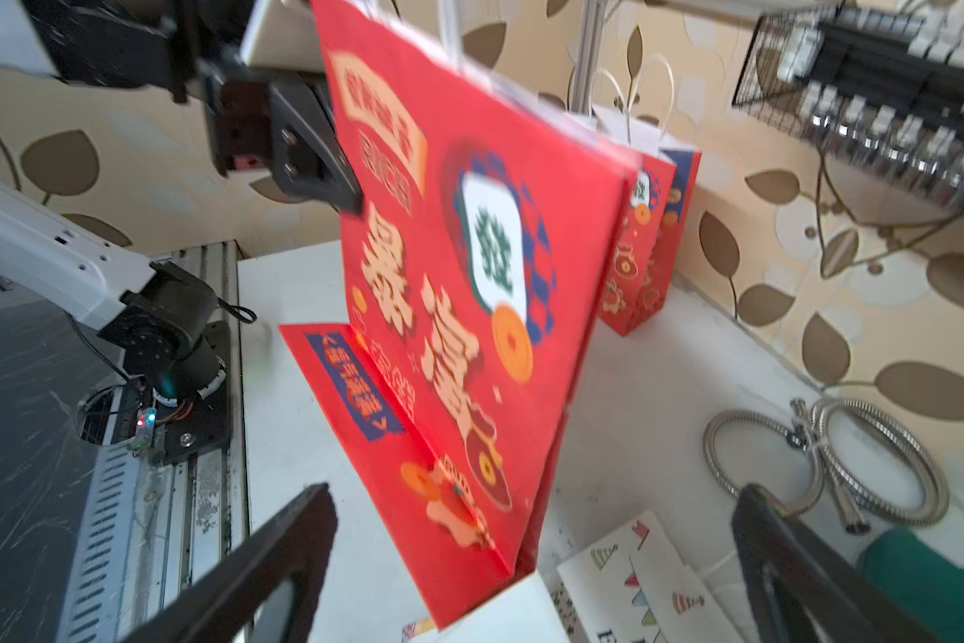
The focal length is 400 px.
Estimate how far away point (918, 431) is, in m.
0.519
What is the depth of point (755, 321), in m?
0.657
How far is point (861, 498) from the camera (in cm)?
45.2
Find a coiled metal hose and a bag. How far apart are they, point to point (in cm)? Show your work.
Coiled metal hose: pixel (805, 437), depth ≈ 49.5 cm
Bag: pixel (475, 250), depth ≈ 14.4 cm
Offset across the image ≈ 40.6 cm
Depth offset = 49.5 - 14.4 = 35.1 cm
Straight-line distance = sqrt(offset across the image^2 + depth offset^2) = sqrt(40.6^2 + 35.1^2) = 53.7 cm
